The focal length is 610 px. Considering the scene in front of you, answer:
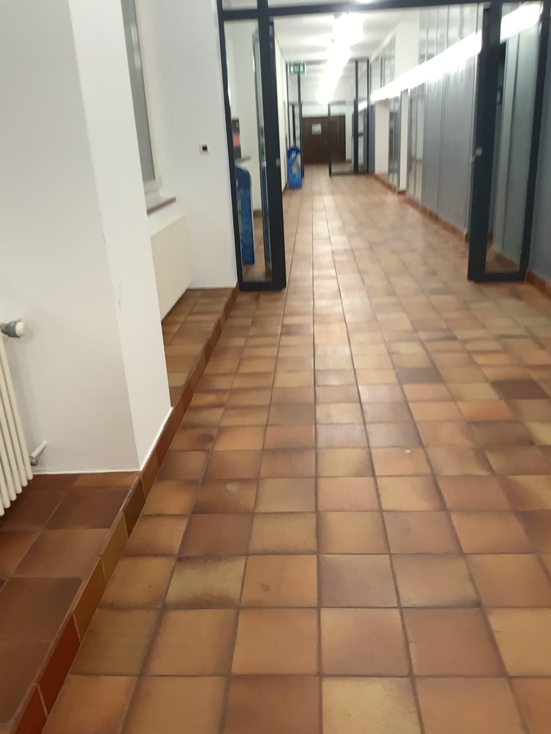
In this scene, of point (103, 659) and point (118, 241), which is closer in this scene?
point (103, 659)

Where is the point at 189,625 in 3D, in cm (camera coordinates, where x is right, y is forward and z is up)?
(-25, 182, -80)

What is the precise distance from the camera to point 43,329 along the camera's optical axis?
230cm

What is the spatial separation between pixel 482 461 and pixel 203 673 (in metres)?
1.47

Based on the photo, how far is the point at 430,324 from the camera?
4344 millimetres

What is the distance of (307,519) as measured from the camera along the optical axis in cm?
228

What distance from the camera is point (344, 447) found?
277cm

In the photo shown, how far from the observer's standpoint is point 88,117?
212cm

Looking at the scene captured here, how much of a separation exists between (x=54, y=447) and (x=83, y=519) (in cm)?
46

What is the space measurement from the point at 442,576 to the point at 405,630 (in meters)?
0.27

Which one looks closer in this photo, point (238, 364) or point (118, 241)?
point (118, 241)

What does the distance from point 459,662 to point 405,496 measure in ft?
2.59

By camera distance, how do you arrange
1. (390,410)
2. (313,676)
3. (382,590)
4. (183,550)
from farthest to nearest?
(390,410)
(183,550)
(382,590)
(313,676)

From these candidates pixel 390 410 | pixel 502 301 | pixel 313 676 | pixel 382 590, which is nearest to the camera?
pixel 313 676

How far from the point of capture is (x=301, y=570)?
2.01m

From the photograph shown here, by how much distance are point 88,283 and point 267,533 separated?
1123 mm

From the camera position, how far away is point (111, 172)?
7.33 feet

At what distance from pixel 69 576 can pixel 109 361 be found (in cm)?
80

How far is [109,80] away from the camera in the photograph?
7.22 ft

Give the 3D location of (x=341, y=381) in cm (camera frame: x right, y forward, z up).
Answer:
(39, 349, -13)

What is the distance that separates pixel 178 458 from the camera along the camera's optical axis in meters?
2.77

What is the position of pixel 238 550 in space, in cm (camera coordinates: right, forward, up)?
(-13, 213, -67)

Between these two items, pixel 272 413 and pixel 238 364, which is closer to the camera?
pixel 272 413
